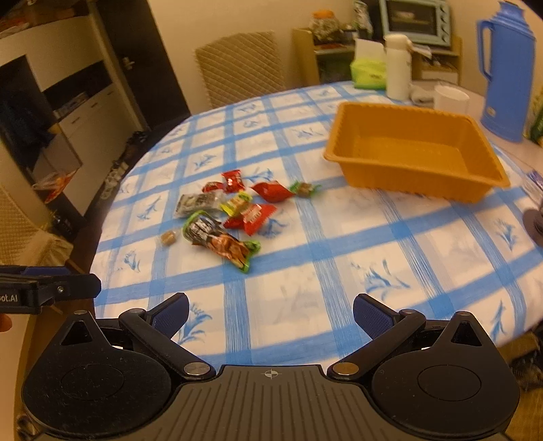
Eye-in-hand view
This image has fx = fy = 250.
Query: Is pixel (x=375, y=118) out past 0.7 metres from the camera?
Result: No.
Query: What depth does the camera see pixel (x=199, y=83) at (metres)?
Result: 1.315 metres or so.
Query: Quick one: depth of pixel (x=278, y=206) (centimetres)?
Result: 37.3 centimetres.
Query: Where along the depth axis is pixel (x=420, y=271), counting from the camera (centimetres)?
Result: Maybe 25.8 centimetres.
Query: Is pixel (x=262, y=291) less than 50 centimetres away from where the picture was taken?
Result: Yes.
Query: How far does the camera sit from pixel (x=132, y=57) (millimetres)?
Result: Approximately 2193 millimetres.
